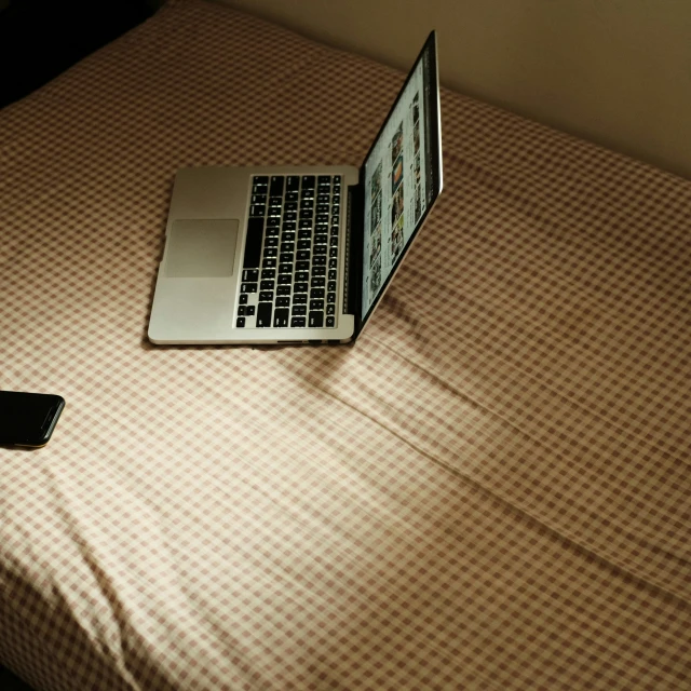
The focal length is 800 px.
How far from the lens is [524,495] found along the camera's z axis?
0.94 m

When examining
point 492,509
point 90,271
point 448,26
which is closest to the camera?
point 492,509

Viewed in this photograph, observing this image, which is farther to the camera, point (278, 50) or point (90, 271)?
point (278, 50)

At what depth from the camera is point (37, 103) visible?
1.34 m

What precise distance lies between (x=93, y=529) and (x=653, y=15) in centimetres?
104

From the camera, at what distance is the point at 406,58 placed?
56.9 inches

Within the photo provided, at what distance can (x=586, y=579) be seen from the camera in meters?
0.88

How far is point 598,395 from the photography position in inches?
40.0

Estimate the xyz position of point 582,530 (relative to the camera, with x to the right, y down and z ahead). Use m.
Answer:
(0.27, 0.21, 0.92)

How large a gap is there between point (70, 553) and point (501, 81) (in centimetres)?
101

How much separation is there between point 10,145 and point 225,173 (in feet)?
1.17

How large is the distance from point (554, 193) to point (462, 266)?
0.20 metres

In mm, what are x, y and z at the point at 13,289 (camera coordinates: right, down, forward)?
(-466, -78, 1124)

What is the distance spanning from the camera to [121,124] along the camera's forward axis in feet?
4.30

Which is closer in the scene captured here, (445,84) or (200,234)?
(200,234)

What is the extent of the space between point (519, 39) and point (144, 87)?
629 mm

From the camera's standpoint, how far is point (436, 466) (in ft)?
3.17

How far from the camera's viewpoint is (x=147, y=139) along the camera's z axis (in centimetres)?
129

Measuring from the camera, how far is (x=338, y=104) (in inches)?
52.2

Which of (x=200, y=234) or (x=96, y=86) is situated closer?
(x=200, y=234)

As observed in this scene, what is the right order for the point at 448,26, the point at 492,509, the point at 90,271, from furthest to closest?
1. the point at 448,26
2. the point at 90,271
3. the point at 492,509

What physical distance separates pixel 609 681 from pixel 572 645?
0.05 metres

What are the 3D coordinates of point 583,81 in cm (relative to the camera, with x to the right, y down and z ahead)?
(38, -42, 129)
